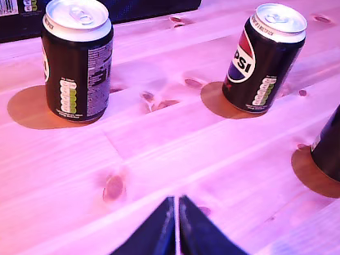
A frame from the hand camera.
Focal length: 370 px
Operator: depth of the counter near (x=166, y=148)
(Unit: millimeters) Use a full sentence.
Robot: Along the camera's viewing axis, the counter near (x=166, y=148) is 391 mm out.
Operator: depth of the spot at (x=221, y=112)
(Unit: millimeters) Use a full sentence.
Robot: Along the camera's viewing axis, the spot at (x=221, y=112) is 446 mm out.
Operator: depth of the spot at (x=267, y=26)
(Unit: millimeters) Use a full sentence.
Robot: Along the camera's viewing axis, the spot at (x=267, y=26) is 377 mm out.
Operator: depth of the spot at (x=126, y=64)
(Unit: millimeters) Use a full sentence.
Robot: Along the camera's viewing axis, the spot at (x=126, y=64) is 477 mm out.
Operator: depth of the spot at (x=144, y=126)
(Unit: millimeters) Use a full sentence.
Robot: Along the camera's viewing axis, the spot at (x=144, y=126) is 407 mm out.
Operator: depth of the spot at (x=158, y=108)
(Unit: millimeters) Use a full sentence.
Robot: Along the camera's viewing axis, the spot at (x=158, y=108) is 430 mm out.
